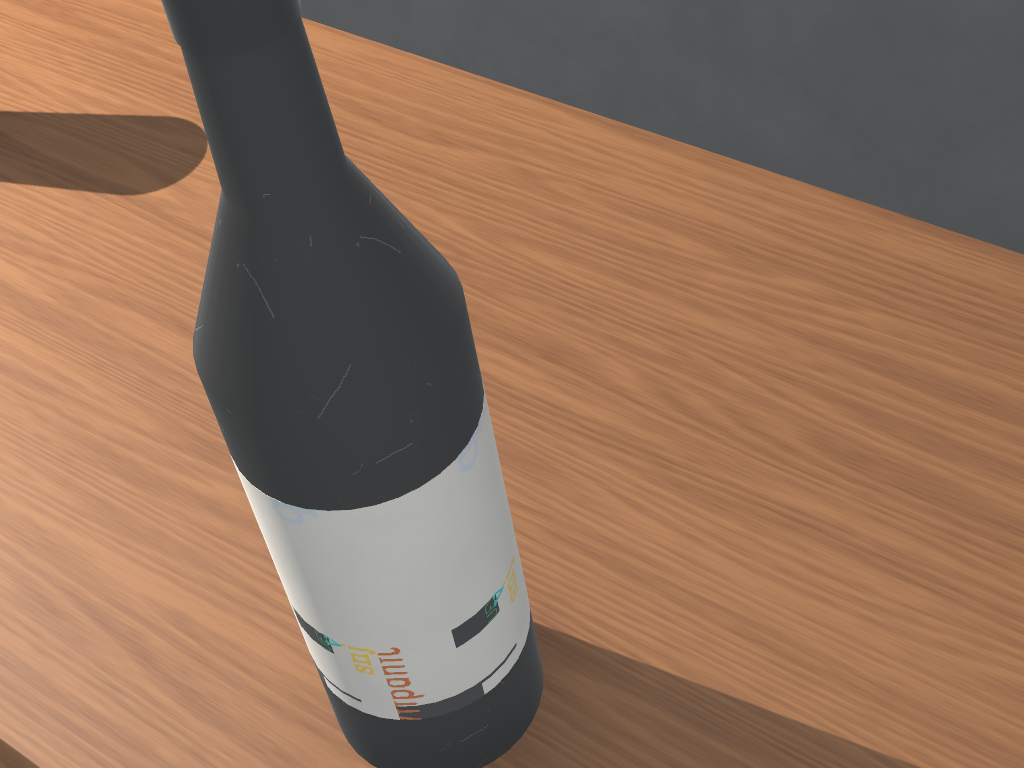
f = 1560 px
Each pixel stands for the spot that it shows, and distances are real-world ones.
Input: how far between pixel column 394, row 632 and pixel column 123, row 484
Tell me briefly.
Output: Around 221 mm.
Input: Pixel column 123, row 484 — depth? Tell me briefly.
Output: It's 650 mm away.
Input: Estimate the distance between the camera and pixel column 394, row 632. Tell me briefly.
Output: Roughly 472 mm.
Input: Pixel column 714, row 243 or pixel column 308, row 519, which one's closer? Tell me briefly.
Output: I'd say pixel column 308, row 519.
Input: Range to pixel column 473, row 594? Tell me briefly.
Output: Roughly 476 mm.
